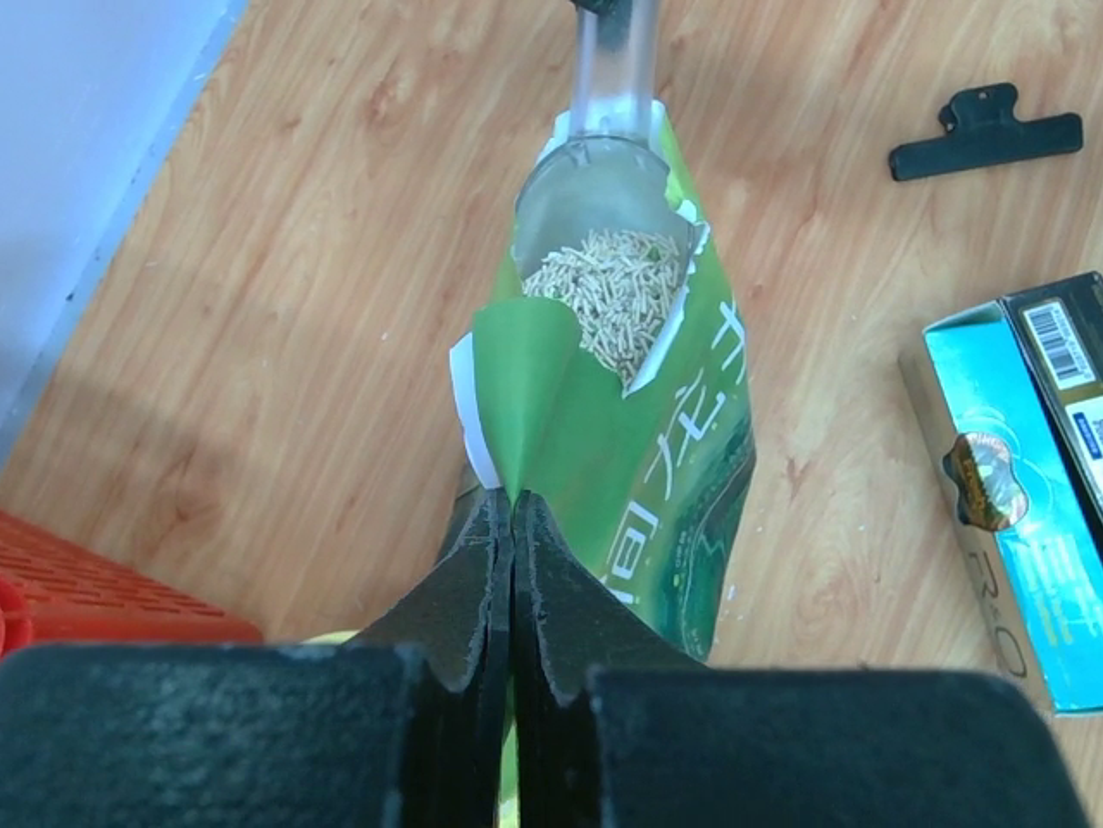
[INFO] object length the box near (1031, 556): 18.9 cm
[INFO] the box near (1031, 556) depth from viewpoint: 34.2 cm
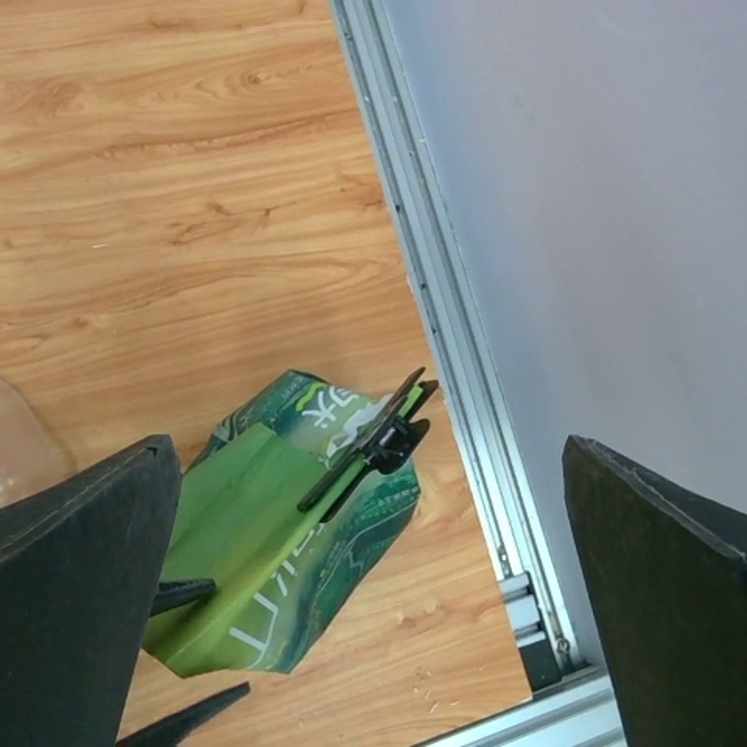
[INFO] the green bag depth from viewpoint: 34.5 cm
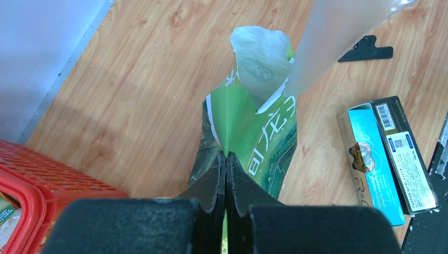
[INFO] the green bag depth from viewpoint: 14.4 cm
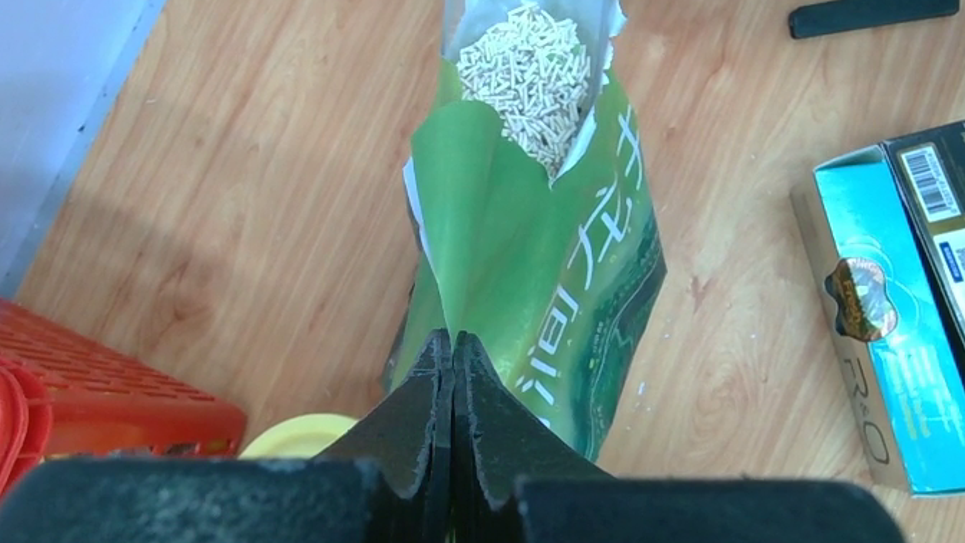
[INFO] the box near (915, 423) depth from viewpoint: 33.0 cm
